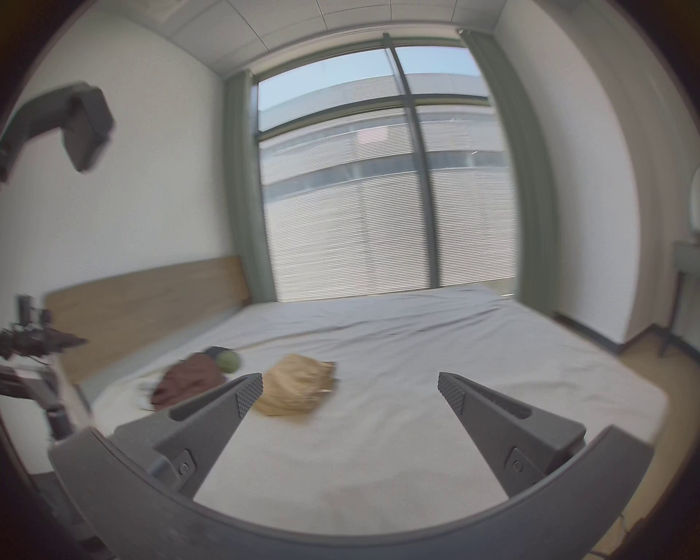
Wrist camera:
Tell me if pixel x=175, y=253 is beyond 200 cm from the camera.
No

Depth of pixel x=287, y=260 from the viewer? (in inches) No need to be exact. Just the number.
65

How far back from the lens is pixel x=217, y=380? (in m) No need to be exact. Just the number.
0.56

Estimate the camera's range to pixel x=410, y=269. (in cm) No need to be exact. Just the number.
155

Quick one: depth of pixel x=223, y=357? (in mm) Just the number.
667

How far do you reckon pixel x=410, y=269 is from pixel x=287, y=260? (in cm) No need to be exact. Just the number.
107

